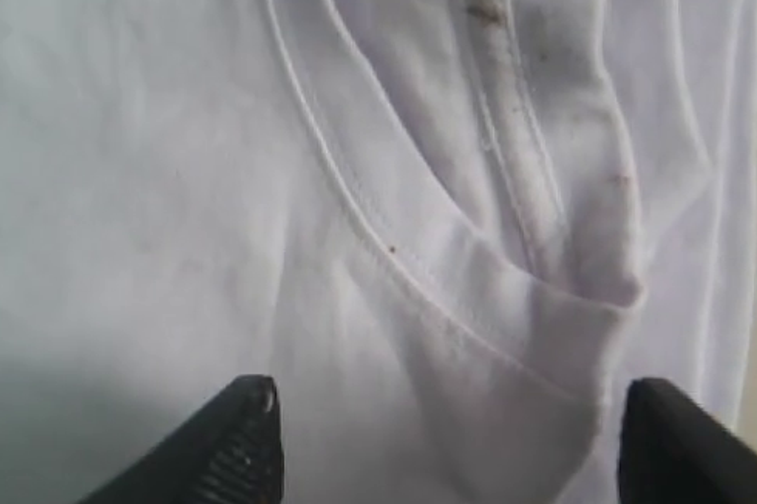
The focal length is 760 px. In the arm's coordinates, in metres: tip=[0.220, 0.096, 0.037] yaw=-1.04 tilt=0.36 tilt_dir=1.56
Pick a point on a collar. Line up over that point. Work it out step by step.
Collar: at (424, 288)
Spot straight below the gripper: (502, 345)
Offset right in the image ~ -0.017 m
Offset up in the image ~ 0.010 m
Image right, in the arm's axes = (cos(yaw), sin(yaw)) = (cos(-1.04), sin(-1.04)) = (0.506, -0.862)
Image up, in the arm's axes = (-sin(yaw), cos(yaw)) = (0.862, 0.506)
Move = offset right * image right + offset up * image up = -0.017 * (0.506, -0.862) + 0.010 * (0.862, 0.506) = (0.000, 0.020) m
Target = tip + move = (0.220, 0.096) + (0.000, 0.020) = (0.220, 0.116) m
Length of the move = sqrt(0.000**2 + 0.020**2) = 0.02000 m
Already lined up (within 0.02 m)? 0.02000 >= 0.02, so no
